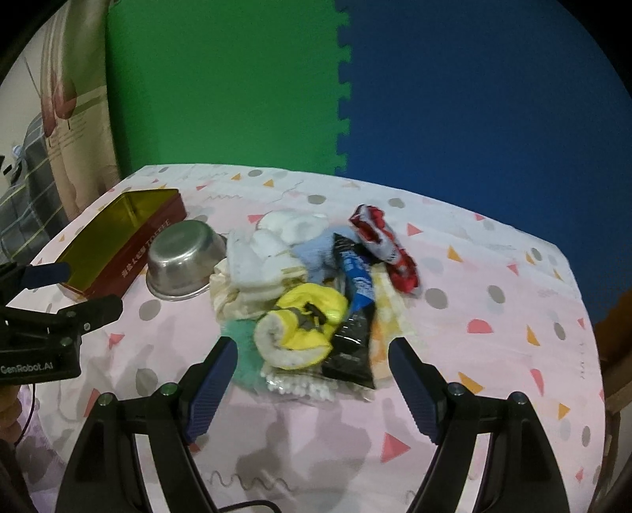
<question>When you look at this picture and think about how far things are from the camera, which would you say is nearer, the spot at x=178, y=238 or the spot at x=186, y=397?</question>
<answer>the spot at x=186, y=397</answer>
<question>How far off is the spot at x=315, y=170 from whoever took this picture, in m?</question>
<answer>roughly 0.476 m</answer>
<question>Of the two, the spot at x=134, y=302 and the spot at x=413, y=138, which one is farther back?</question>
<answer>the spot at x=413, y=138</answer>
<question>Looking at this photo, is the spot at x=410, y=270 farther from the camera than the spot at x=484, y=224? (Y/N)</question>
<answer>N</answer>
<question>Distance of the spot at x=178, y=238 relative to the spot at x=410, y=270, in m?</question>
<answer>roughly 0.270 m</answer>
